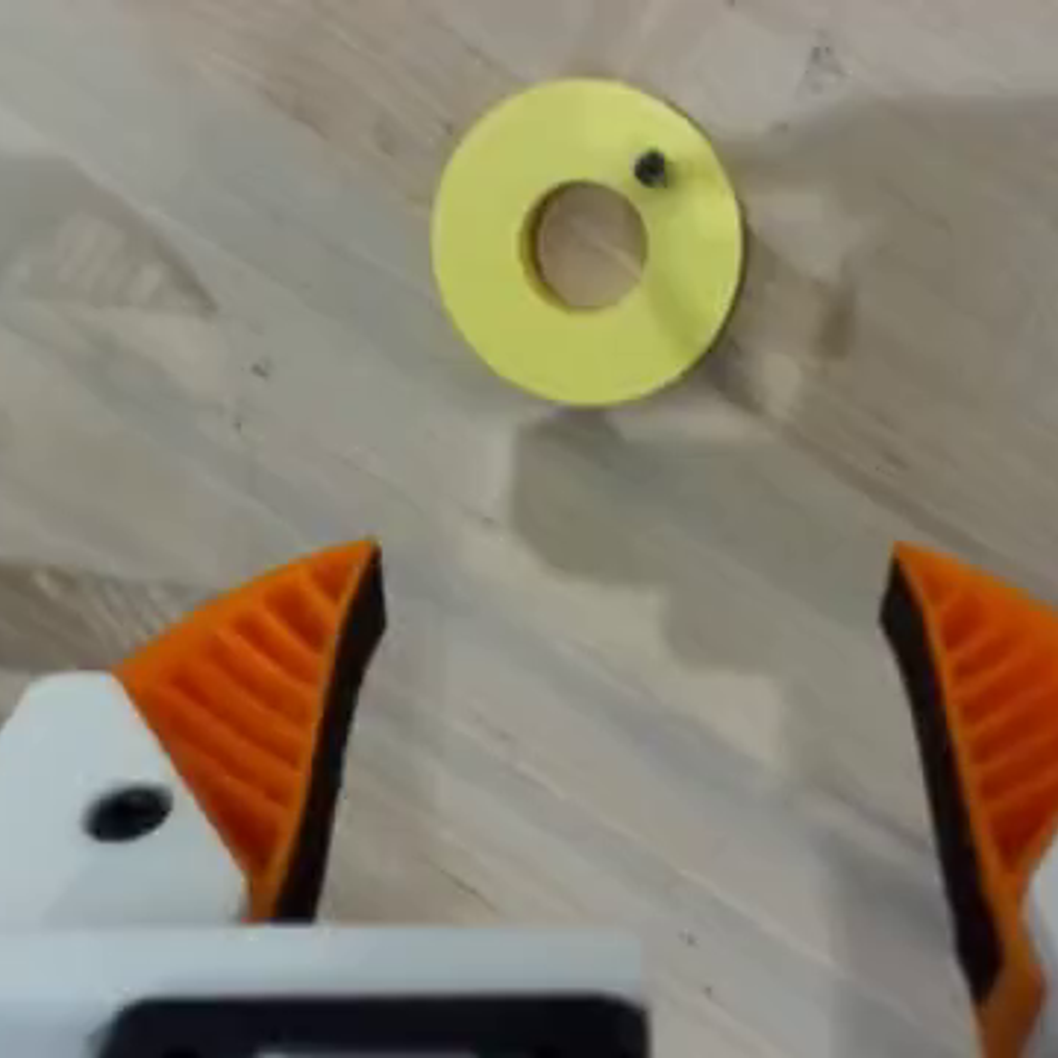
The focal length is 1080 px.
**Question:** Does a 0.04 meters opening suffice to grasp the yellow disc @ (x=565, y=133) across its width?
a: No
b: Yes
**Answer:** a

